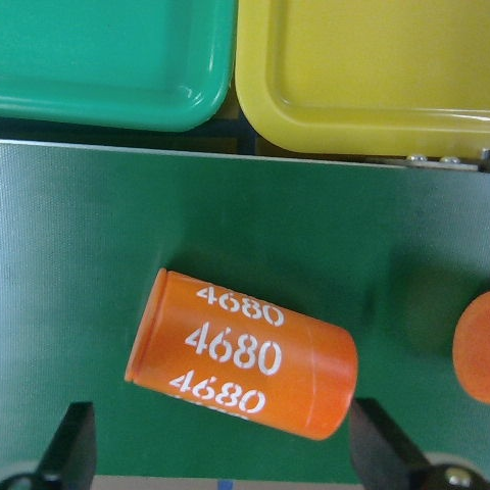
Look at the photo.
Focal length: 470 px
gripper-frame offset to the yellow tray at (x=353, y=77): 77 mm right / 135 mm up / 106 mm forward.
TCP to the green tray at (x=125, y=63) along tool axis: 102 mm.
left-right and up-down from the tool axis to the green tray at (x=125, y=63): 43 mm left / 141 mm up.
